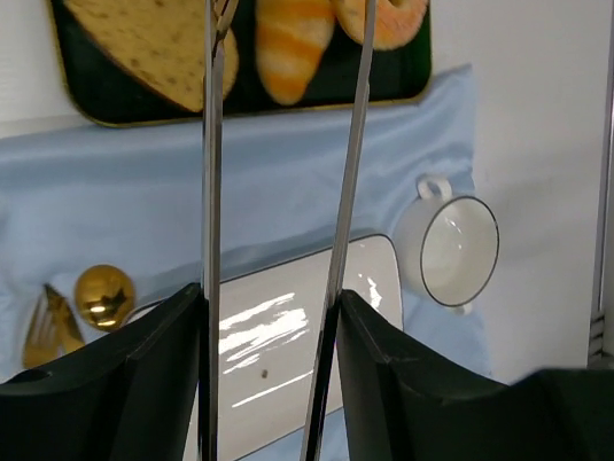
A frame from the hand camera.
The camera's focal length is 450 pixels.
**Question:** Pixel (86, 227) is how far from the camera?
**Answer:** 30.8 centimeters

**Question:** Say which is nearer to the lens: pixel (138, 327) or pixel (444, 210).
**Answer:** pixel (138, 327)

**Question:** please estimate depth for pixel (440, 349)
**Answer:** 51.3 centimeters

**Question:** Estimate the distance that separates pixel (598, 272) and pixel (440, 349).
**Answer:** 34.4 centimeters

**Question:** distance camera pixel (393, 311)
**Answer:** 43.9 centimeters

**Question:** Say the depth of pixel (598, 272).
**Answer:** 68.9 centimeters

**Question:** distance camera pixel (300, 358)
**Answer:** 40.7 centimeters

